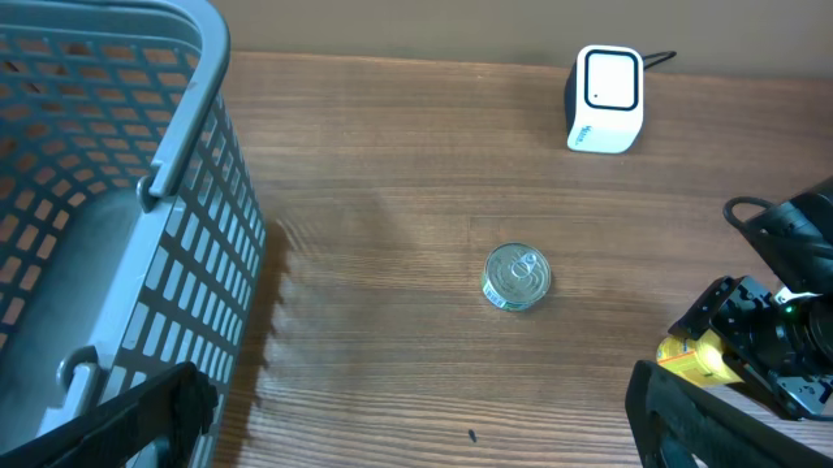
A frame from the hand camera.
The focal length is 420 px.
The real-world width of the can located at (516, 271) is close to 3.0 inches.
